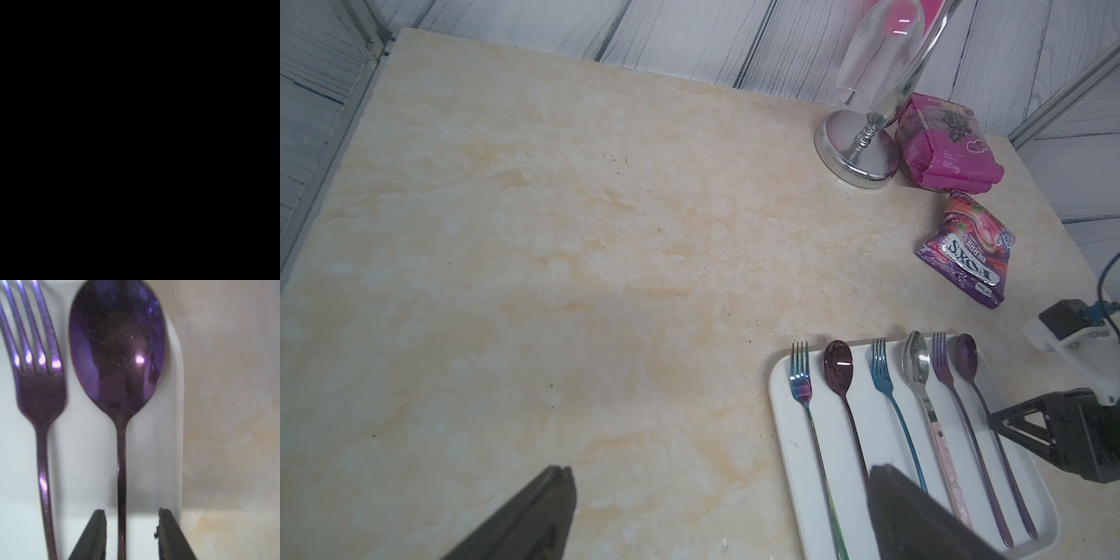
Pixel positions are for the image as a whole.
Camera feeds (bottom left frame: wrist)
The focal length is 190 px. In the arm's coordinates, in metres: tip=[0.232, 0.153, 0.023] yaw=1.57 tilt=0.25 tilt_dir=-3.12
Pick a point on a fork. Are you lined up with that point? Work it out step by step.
Fork: pixel (39, 388)
Spot straight below the gripper: (145, 497)
Offset right in the image ≈ -0.047 m
Offset up in the image ≈ 0.055 m
Image right, in the arm's axes = (cos(yaw), sin(yaw)) = (cos(1.57), sin(1.57)) = (0.001, 1.000)
Image up, in the arm's axes = (-sin(yaw), cos(yaw)) = (-1.000, 0.001)
Move = offset right × image right + offset up × image up = -0.047 × (0.001, 1.000) + 0.055 × (-1.000, 0.001) = (-0.055, -0.047) m
New position = tip + move = (0.232, 0.153) + (-0.055, -0.047) = (0.177, 0.106) m
Length of the move = √((-0.055)² + (-0.047)²) = 0.072 m
Lined up (within 0.02 m)? 0.072 ≥ 0.02, so no
